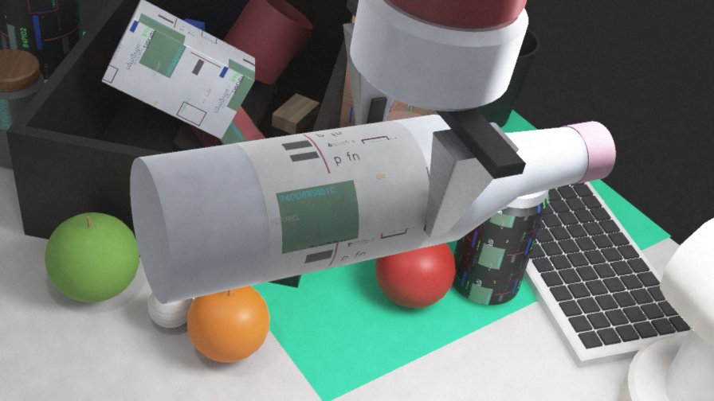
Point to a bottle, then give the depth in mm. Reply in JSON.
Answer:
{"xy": [321, 200], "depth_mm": 359}

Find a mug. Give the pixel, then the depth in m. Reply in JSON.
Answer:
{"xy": [270, 36], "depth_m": 0.954}

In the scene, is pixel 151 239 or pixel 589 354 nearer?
pixel 151 239

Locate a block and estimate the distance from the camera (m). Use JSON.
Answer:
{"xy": [295, 114], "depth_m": 0.991}

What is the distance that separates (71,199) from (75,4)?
25.1 cm

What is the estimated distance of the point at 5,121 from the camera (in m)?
0.85

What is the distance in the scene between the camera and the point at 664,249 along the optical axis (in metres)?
0.92

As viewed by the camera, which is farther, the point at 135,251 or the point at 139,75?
the point at 139,75

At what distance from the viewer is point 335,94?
0.85 meters

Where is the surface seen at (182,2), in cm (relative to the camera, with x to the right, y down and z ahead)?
(-21.0, -23.8, 107.1)

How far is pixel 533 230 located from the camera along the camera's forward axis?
77.0 cm

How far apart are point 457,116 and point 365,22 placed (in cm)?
5.0

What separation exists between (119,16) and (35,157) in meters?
0.23

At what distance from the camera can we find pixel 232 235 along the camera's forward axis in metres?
0.34

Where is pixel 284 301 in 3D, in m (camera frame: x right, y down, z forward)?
(-0.066, 0.091, 0.804)

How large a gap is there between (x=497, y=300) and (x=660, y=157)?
1.56 m

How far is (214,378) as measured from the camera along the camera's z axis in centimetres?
73.2

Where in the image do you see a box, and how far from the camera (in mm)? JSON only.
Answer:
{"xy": [181, 70], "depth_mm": 831}

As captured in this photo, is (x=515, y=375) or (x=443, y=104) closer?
(x=443, y=104)

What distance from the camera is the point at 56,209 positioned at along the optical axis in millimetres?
803

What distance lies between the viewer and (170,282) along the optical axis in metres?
0.34
